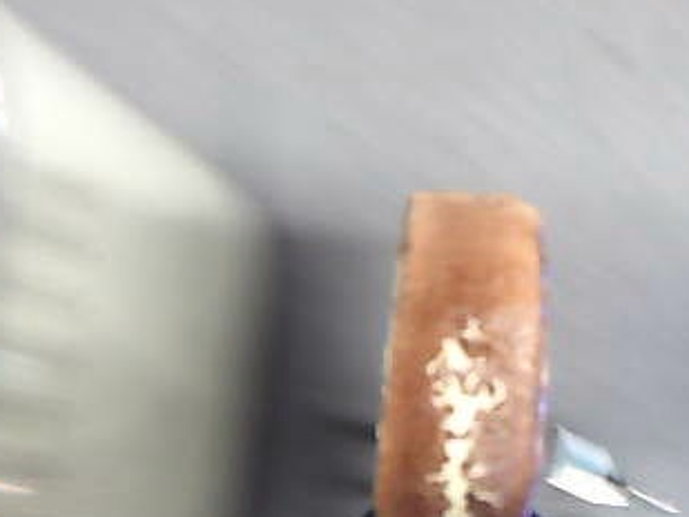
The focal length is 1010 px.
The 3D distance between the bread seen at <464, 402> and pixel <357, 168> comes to 296 mm.
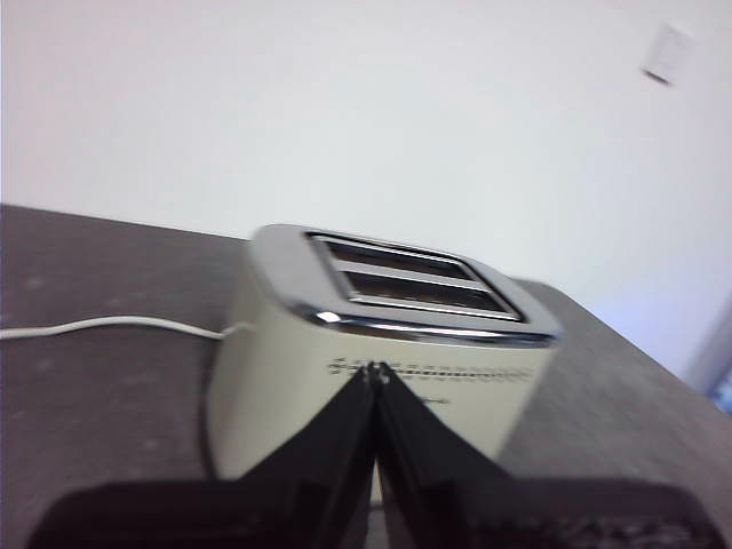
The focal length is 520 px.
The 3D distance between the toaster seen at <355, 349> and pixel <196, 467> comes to 186 mm.
